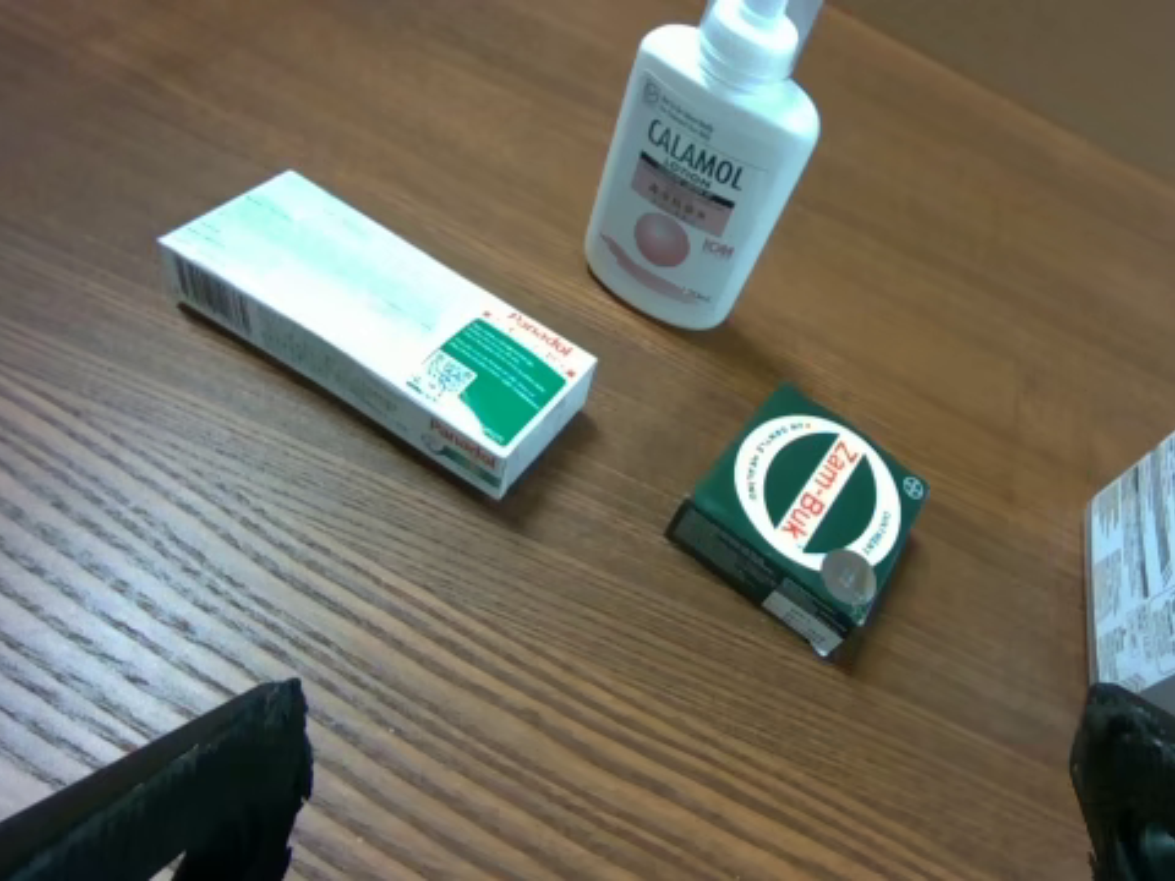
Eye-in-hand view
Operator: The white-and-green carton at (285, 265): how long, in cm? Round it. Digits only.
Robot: 12
